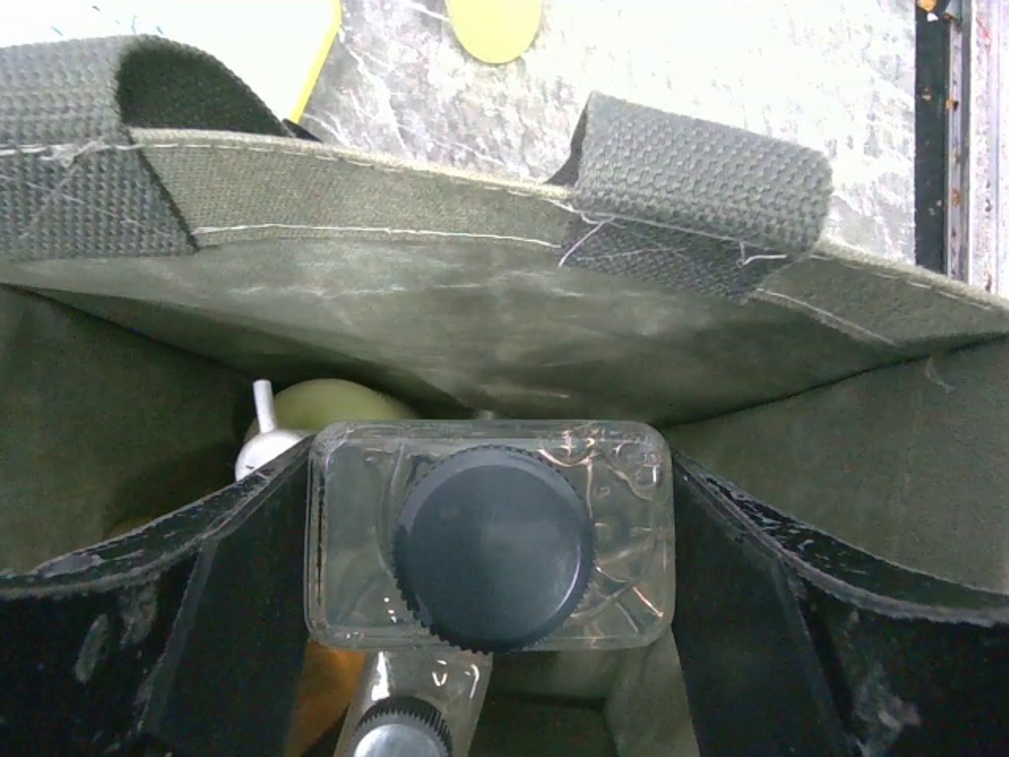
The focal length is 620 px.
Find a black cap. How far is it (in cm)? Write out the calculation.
Pixel: (492, 548)
Opposite edges: (464, 647), (523, 451)
Size in pixels = sqrt((523 - 464)**2 + (647 - 451)**2) = 205 px
Physical size ~ 3.3 cm
Distance = focal length * physical size / size in pixels = 620 * 3.3 / 205 = 10.0 cm
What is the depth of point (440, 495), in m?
0.102
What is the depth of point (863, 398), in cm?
14.1
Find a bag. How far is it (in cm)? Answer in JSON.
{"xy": [194, 251], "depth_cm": 12.4}
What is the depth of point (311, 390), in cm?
27.0
